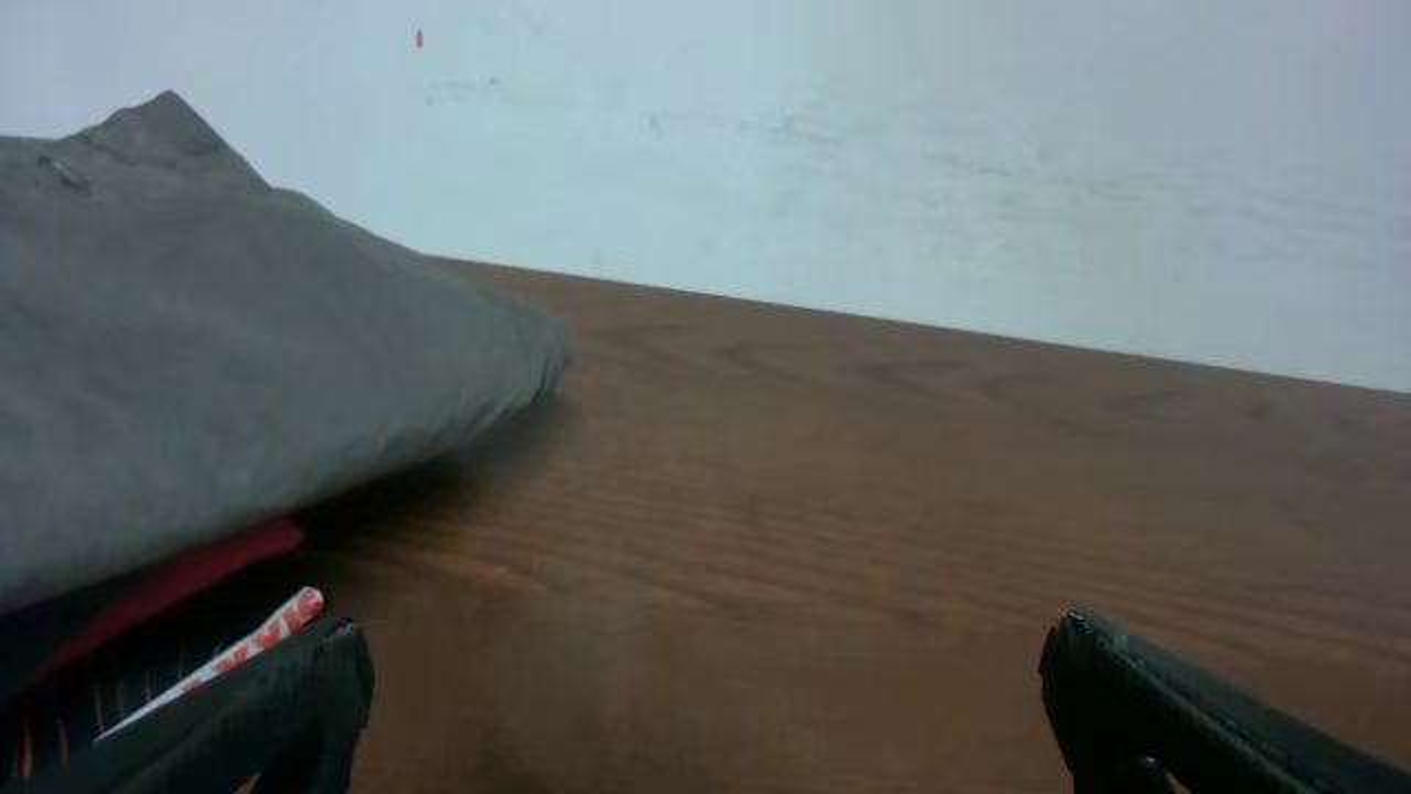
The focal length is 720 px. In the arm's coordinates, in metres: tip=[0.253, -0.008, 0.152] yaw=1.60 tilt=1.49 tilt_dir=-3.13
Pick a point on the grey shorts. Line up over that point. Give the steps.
Grey shorts: at (199, 398)
Where the gripper would land: below the picture
Offset right in the picture ≈ -0.140 m
Offset up in the picture ≈ 0.112 m
Picture right, in the arm's axes = (cos(yaw), sin(yaw)) = (cos(1.60), sin(1.60)) = (-0.029, 1.000)
Picture up, in the arm's axes = (-sin(yaw), cos(yaw)) = (-1.000, -0.029)
Move = offset right * picture right + offset up * picture up = -0.140 * (-0.029, 1.000) + 0.112 * (-1.000, -0.029) = (-0.108, -0.143) m
Goal = tip + move = (0.253, -0.008) + (-0.108, -0.143) = (0.145, -0.151) m
Length of the move = sqrt((-0.108)^2 + (-0.143)^2) = 0.179 m
Lined up already (within 0.02 m)? 0.179 >= 0.02, so no
